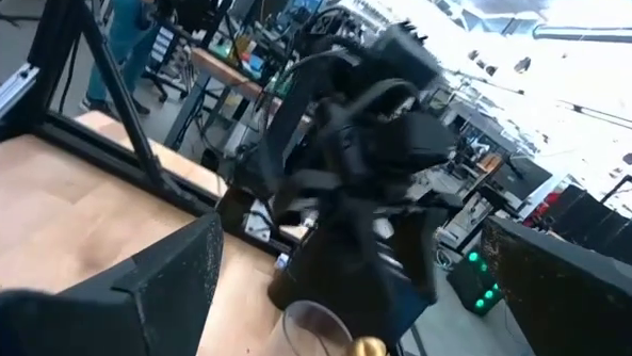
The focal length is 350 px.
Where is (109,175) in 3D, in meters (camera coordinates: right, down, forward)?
(-0.358, -0.005, 0.602)

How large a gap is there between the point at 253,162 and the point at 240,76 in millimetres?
1424

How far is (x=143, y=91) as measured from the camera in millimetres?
3180

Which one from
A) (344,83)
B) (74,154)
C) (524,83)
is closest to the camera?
(344,83)

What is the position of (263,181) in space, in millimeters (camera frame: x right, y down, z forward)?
(-90, 6, 598)

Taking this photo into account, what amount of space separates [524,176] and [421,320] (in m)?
2.208

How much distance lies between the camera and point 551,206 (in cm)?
382.2

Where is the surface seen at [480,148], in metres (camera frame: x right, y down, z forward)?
(2.246, -0.401, 4.674)

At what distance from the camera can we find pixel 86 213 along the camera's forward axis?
504 millimetres

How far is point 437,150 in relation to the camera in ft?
0.867

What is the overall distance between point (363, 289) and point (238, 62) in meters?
1.781

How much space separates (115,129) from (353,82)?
1.946 feet

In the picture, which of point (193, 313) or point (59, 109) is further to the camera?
point (59, 109)

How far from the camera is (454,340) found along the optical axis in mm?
2614

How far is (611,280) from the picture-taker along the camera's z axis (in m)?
0.063

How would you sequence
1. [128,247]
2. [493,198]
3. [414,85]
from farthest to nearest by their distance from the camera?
[493,198], [128,247], [414,85]

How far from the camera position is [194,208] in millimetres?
635

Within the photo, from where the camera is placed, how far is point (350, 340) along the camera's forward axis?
1.194 feet

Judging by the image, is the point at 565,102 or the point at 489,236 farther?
the point at 565,102

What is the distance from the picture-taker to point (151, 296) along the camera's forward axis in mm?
66

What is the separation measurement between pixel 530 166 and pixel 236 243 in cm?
403.2

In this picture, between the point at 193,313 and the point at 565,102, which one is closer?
the point at 193,313

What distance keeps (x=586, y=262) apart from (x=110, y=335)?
90 millimetres
